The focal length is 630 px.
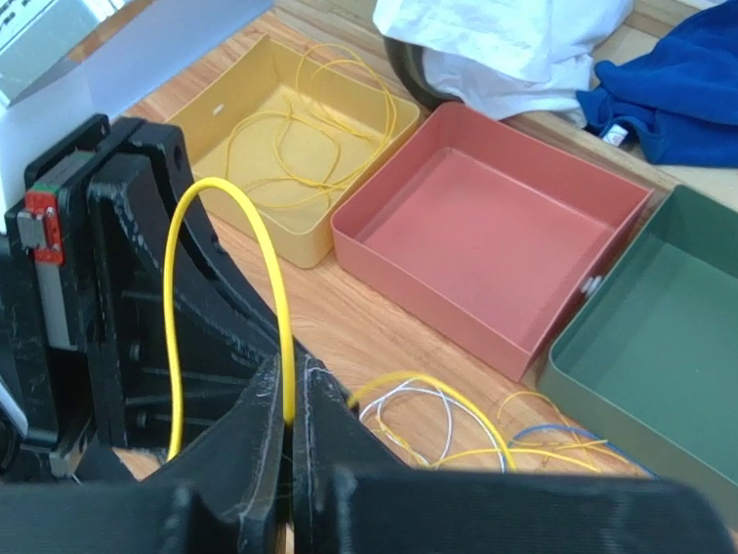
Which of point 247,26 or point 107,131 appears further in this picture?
point 247,26

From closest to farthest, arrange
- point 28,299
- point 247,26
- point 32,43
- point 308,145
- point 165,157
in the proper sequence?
point 32,43
point 28,299
point 165,157
point 308,145
point 247,26

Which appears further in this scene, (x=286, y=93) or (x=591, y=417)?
(x=286, y=93)

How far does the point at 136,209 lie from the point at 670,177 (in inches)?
19.92

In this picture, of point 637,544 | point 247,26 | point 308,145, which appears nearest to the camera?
point 637,544

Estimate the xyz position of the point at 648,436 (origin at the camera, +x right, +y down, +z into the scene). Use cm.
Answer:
(18.5, 10.7, 44.2)

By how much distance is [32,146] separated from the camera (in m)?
0.157

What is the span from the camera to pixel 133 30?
28.33 inches

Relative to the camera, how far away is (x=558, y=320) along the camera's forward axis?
1.595ft

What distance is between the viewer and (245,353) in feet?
0.626

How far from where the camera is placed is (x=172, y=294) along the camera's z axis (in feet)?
0.567

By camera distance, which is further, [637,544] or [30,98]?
[30,98]

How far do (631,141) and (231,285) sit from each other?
52.2cm

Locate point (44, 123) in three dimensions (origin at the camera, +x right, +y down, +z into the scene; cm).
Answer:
(-8.7, -4.1, 16.0)

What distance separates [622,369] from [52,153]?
0.469 meters

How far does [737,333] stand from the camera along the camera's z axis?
53.6cm

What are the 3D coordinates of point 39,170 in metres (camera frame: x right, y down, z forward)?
(-0.087, -0.028, 0.157)

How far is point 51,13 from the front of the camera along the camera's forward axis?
136 millimetres

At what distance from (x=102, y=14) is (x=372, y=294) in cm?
43.8

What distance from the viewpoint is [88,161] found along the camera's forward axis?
0.163 m

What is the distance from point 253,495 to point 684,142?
2.081ft

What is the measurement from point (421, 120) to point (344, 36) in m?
0.169

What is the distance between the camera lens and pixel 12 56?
0.140 meters
